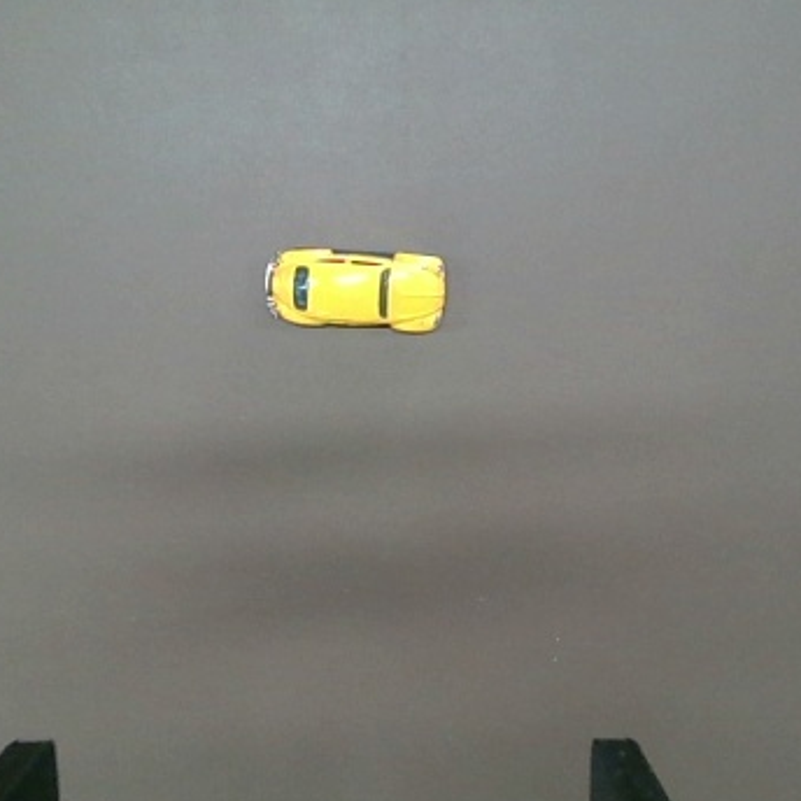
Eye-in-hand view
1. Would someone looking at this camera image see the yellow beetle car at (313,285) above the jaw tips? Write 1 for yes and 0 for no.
1.
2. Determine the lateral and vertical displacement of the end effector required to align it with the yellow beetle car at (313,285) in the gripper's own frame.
It's 33 millimeters left and 105 millimeters up.
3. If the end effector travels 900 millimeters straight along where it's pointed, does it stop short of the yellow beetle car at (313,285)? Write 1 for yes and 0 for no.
0
